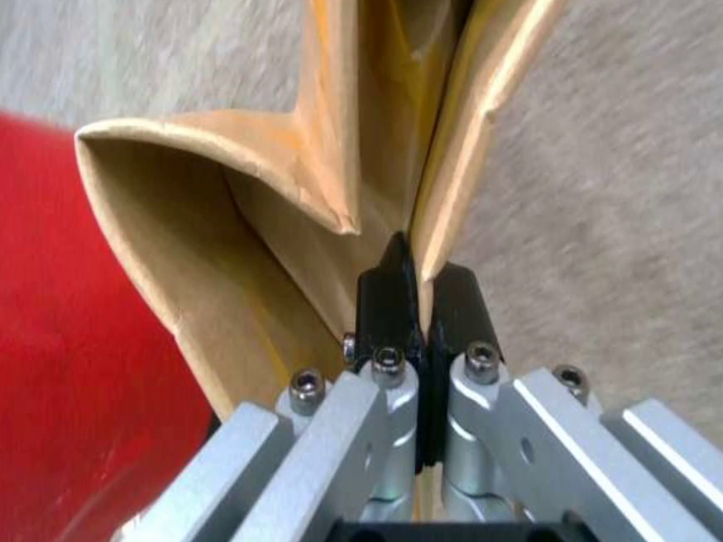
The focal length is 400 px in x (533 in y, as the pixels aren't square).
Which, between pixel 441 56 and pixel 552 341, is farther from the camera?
pixel 552 341

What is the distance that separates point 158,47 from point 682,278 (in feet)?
1.73

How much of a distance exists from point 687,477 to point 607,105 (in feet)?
0.52

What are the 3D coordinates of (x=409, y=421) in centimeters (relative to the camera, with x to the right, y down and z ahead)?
(1.0, 2.4, 8.7)

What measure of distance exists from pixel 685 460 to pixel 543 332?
12.5cm

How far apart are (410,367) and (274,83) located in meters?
0.29

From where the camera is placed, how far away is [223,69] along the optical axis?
0.38 m

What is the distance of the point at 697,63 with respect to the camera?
163 millimetres

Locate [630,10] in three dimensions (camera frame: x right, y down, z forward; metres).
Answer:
(0.125, -0.091, 0.182)

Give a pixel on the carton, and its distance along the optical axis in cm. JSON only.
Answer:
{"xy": [248, 236], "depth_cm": 14.3}

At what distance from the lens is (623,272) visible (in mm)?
168

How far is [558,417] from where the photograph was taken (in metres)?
0.07

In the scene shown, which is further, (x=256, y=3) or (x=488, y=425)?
(x=256, y=3)

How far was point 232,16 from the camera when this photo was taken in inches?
15.30

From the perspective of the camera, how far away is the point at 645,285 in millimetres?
163

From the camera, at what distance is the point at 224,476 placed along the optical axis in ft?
0.22

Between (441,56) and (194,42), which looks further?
(194,42)

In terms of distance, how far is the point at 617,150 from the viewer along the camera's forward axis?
0.18 metres
